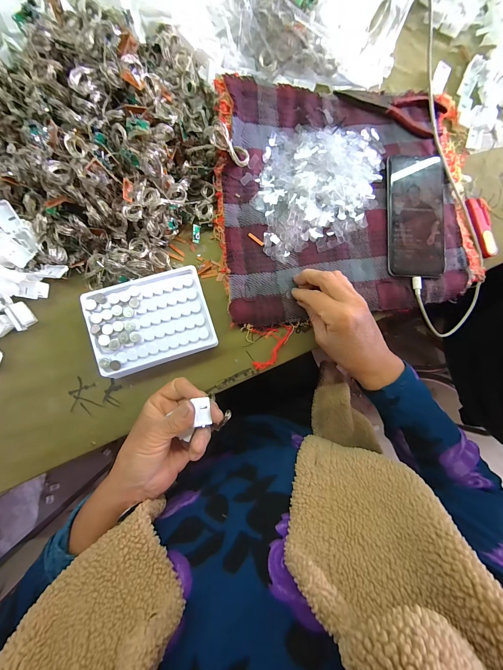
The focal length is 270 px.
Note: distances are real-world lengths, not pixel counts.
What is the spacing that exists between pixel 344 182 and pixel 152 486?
0.412 m

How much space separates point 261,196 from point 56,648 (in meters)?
0.447

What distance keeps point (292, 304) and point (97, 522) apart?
1.007 feet

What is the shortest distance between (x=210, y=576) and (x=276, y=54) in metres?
0.564

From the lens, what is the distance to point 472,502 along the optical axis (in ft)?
0.927

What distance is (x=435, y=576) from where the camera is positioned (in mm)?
179

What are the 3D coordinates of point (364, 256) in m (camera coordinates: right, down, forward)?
(0.146, -0.101, 0.347)

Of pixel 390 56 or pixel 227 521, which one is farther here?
pixel 390 56

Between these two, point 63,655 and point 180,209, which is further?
point 180,209

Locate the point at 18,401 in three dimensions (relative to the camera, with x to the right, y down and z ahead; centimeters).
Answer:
(-26.9, 7.6, 31.0)

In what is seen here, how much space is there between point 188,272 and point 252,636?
0.311 m

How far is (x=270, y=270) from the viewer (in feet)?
1.103

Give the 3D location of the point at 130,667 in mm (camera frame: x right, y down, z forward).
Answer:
(-68, 188, 152)

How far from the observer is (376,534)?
218 millimetres

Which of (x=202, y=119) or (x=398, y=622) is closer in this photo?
(x=398, y=622)

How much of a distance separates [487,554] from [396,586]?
96mm

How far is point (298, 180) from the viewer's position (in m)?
0.337

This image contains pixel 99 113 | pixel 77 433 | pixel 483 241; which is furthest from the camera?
pixel 483 241

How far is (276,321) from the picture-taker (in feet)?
1.091

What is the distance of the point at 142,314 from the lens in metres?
0.302

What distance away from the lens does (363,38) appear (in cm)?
37.1

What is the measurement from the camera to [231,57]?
34.5cm

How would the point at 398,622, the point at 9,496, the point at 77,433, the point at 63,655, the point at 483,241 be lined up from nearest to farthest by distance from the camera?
the point at 398,622 → the point at 63,655 → the point at 77,433 → the point at 483,241 → the point at 9,496
